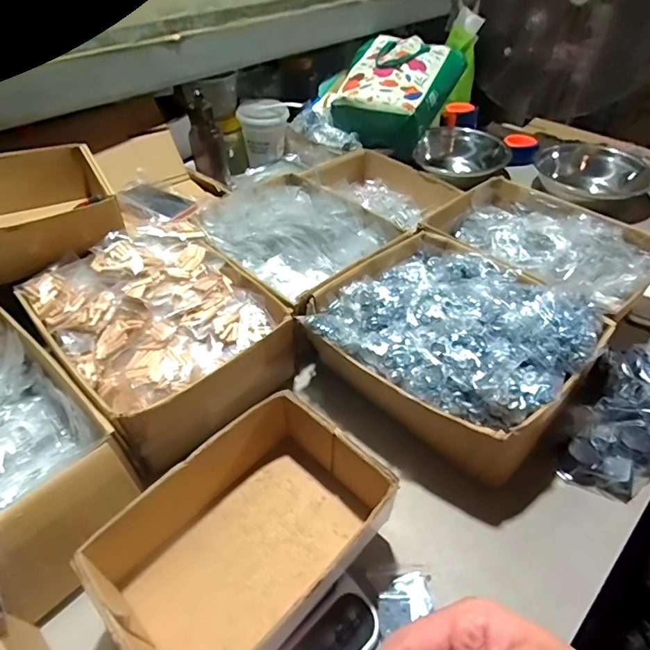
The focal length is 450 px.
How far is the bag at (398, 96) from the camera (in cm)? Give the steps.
Endpoints: (427, 43), (365, 147)
Real span ≈ 29.4 cm
Apparent span = sqrt((427 - 365)^2 + (147 - 43)^2) = 121 px
Distance from the camera = focal length * real span / apparent span = 450 * 29.4 / 121 = 109.3 cm
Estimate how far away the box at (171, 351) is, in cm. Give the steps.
Endpoints: (101, 240), (232, 421)
Real span ≈ 32.4 cm
Apparent span = sqrt((232 - 101)^2 + (421 - 240)^2) = 223 px
Distance from the camera = focal length * real span / apparent span = 450 * 32.4 / 223 = 65.4 cm
